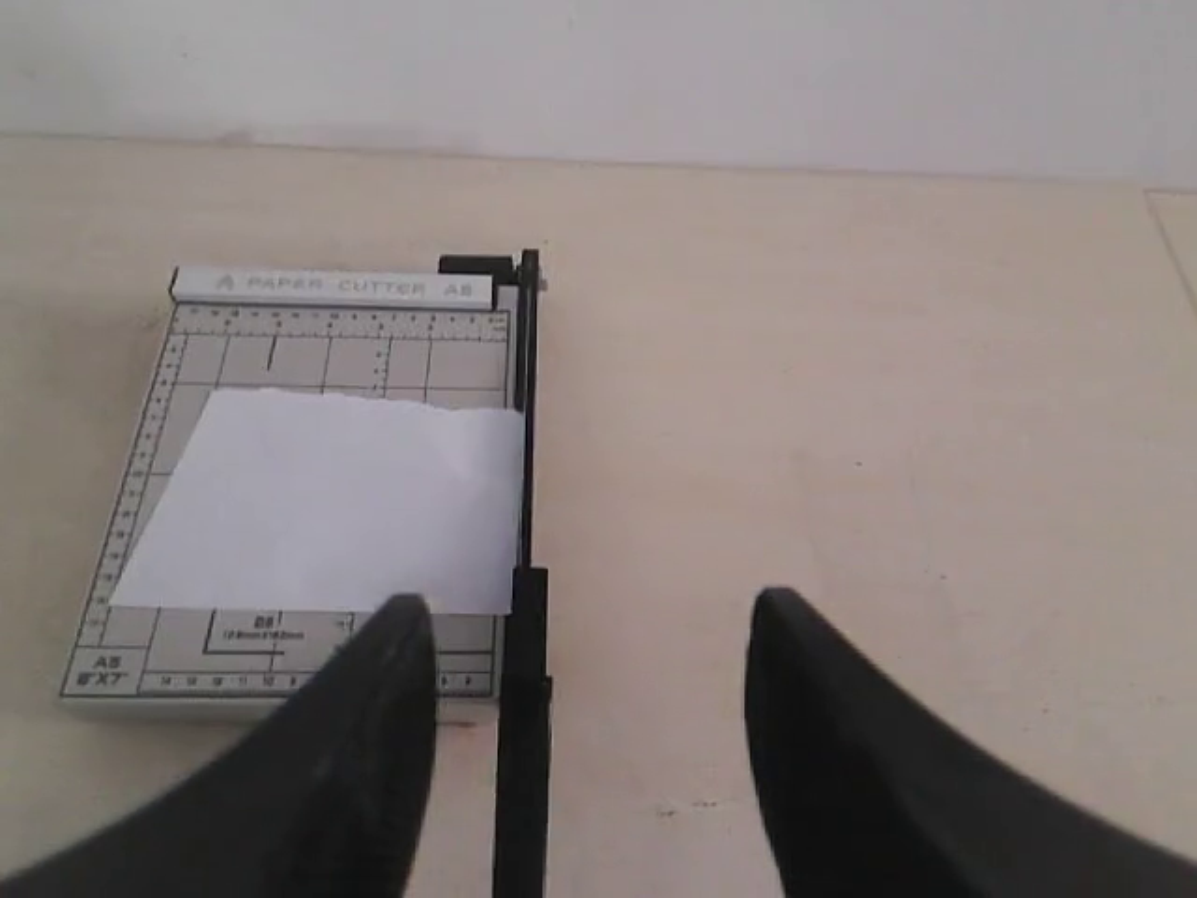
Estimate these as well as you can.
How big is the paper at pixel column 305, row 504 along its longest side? around 160 mm
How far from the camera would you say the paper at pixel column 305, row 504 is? around 421 mm
